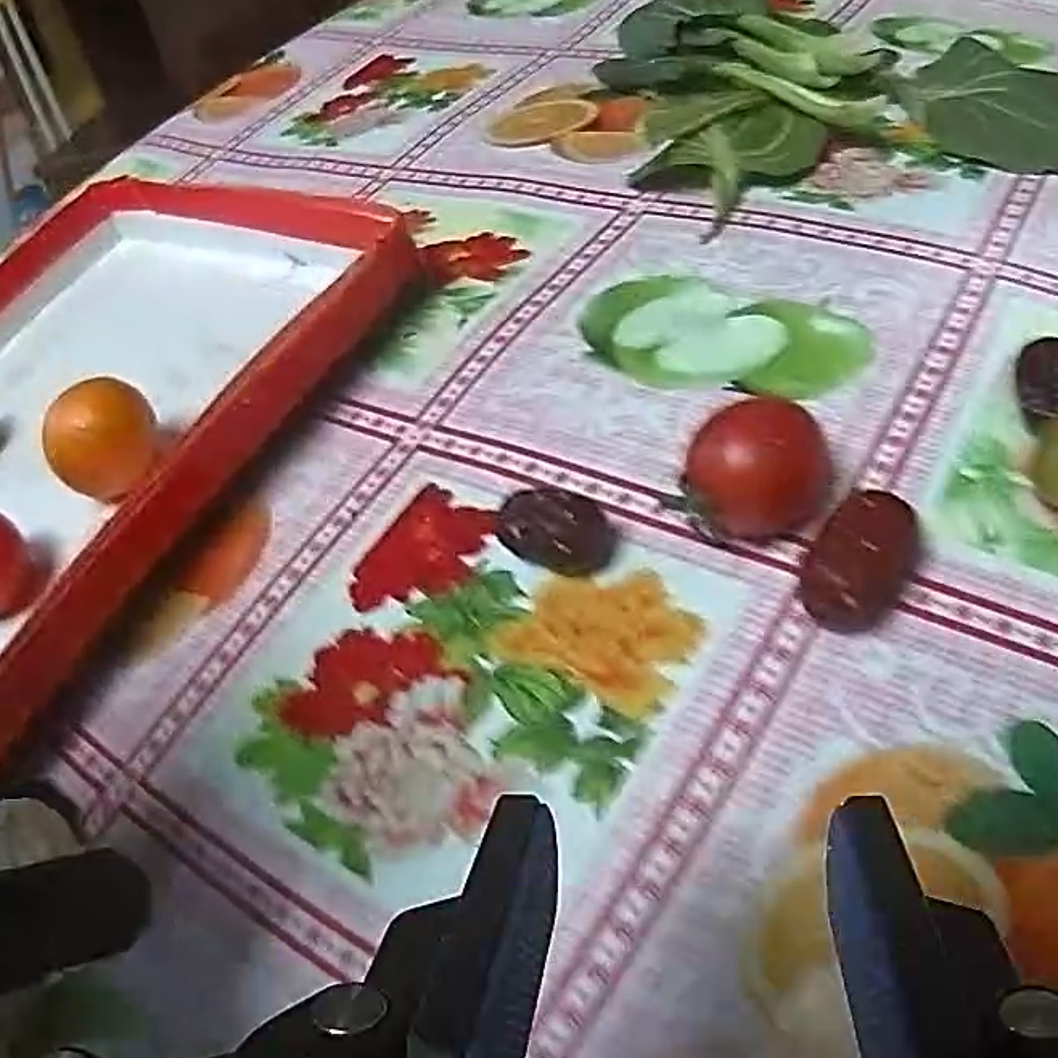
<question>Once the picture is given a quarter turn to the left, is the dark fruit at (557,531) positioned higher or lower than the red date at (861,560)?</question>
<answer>lower</answer>
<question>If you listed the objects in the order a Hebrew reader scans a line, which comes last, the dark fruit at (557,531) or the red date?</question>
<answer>the dark fruit</answer>
